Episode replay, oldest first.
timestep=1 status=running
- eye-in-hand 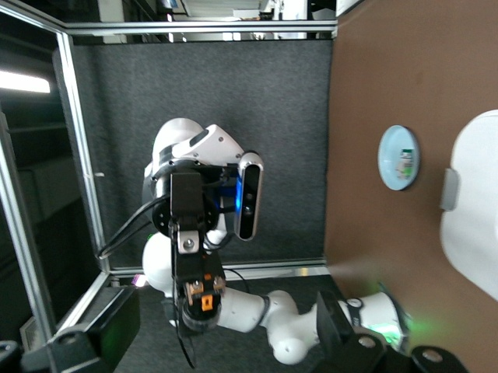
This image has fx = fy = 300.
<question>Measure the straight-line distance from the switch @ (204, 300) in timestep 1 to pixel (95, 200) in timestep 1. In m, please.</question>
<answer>~1.46 meters</answer>
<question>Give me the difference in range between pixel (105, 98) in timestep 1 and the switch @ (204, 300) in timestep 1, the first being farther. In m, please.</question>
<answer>~1.18 meters</answer>
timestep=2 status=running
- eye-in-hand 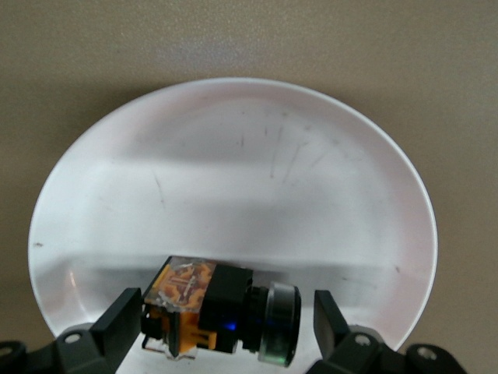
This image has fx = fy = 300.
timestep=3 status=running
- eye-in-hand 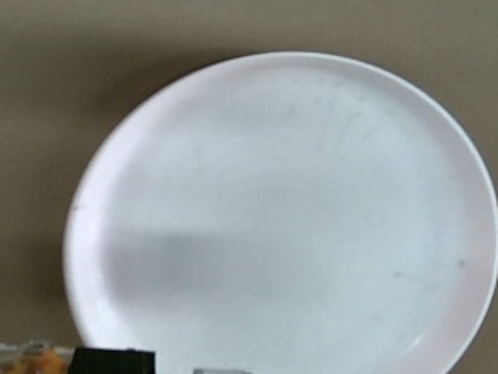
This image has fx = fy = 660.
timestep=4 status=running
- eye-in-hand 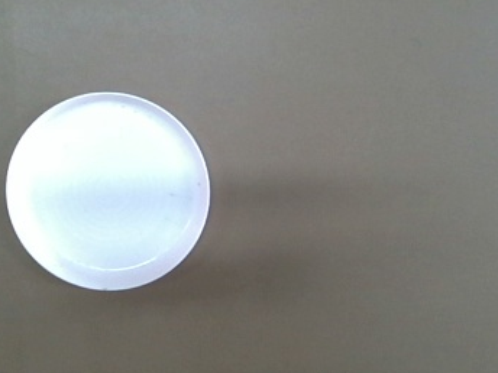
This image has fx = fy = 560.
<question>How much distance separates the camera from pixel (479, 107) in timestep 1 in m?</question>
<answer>~0.58 meters</answer>
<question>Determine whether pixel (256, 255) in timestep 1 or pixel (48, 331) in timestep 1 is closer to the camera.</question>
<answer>pixel (48, 331) in timestep 1</answer>
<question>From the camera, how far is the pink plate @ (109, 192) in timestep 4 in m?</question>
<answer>~0.52 meters</answer>
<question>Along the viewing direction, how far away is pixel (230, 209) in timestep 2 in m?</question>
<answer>~0.14 meters</answer>
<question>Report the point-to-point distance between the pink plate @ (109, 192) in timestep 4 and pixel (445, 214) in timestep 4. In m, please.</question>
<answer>~0.33 meters</answer>
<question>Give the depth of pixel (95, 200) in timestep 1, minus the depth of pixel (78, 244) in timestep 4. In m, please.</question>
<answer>0.99 meters</answer>
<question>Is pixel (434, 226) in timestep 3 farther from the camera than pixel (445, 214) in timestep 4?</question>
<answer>nope</answer>
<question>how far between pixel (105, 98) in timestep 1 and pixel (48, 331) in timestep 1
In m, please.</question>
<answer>~1.01 meters</answer>
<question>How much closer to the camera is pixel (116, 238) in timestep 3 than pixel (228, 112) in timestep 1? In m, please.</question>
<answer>1.18 meters</answer>
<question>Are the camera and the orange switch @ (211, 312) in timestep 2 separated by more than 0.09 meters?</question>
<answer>yep</answer>
